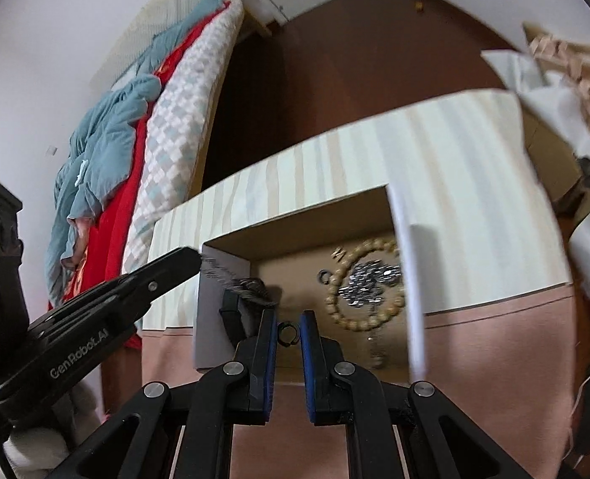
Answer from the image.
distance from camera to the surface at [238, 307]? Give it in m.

~0.217 meters

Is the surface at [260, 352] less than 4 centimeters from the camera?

No

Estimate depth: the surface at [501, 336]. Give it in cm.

~13.8 centimeters

